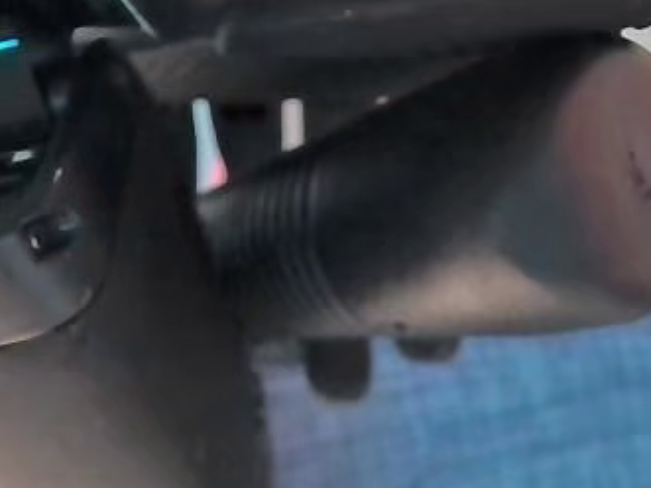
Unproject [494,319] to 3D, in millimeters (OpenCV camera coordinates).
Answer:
(19, 9, 68)

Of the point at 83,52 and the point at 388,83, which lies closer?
the point at 83,52

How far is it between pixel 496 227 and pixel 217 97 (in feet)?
0.133

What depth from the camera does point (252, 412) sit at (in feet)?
0.253

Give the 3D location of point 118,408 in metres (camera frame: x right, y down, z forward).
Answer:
(-0.021, 0.017, 0.058)

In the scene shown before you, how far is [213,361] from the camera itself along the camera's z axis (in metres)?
0.068

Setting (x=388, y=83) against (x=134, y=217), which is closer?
(x=134, y=217)

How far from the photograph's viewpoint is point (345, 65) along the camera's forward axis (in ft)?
0.240

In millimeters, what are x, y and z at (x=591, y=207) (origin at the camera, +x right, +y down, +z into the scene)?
(26, -3, 62)

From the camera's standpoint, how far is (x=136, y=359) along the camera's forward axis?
5.8 cm

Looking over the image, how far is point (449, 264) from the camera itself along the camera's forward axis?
0.221 ft

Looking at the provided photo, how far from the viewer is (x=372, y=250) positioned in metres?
0.073

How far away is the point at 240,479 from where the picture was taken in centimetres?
7.5

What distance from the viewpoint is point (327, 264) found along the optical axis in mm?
76

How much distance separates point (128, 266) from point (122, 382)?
0.039 feet

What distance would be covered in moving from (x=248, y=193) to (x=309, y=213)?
1.2 cm

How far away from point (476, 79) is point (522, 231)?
17 mm

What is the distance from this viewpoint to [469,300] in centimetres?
6.8

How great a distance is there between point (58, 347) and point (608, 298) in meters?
0.054

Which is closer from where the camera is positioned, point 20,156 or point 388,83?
point 20,156
